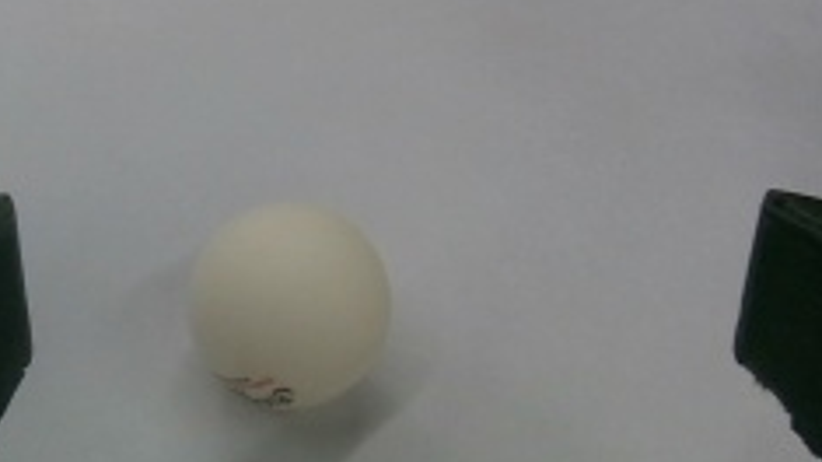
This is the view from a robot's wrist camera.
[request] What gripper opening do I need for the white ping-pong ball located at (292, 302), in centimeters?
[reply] My estimate is 4cm.
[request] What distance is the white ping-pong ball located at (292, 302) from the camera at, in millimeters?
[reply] I'd say 136mm.
